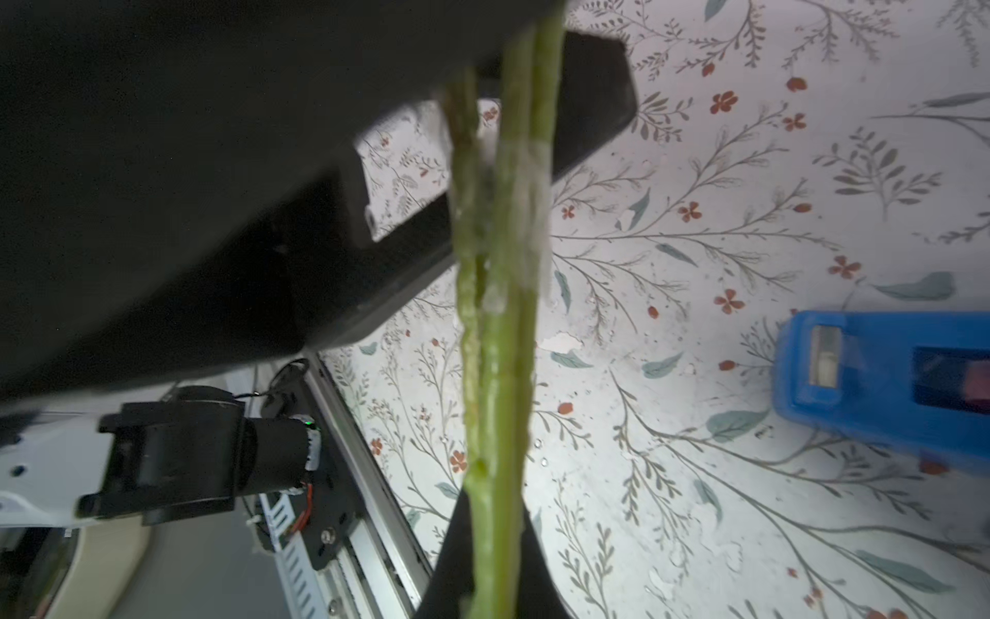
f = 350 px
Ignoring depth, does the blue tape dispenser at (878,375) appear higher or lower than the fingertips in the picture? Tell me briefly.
In the picture, the blue tape dispenser at (878,375) appears higher than the fingertips.
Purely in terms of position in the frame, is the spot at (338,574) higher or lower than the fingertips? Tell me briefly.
The spot at (338,574) is lower in the frame.
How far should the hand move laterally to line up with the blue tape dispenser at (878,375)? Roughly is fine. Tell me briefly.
Just about 0.16 m right.
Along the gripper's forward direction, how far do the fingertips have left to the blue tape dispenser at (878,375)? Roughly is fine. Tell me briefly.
0.06 m.
